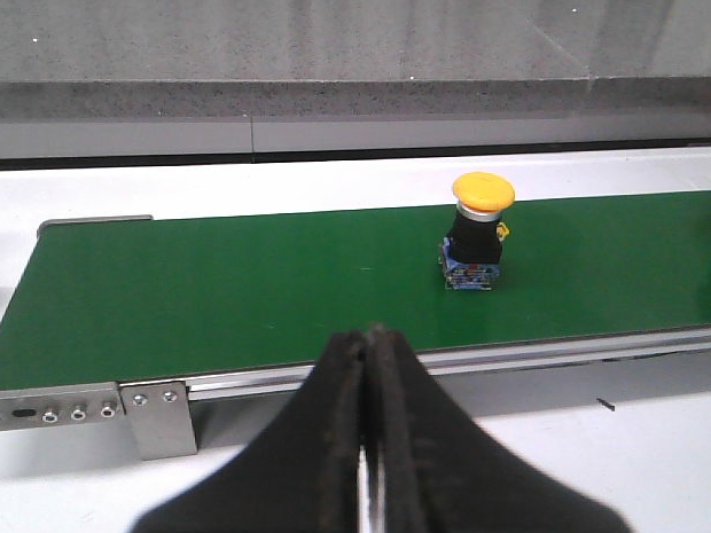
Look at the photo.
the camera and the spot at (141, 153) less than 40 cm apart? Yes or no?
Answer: No
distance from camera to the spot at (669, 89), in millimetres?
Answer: 629 mm
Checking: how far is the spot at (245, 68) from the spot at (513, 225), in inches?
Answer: 12.8 in
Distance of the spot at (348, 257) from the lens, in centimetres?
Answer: 39.7 cm
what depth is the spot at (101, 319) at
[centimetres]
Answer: 34.2 cm
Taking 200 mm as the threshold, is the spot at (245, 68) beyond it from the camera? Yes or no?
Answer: Yes
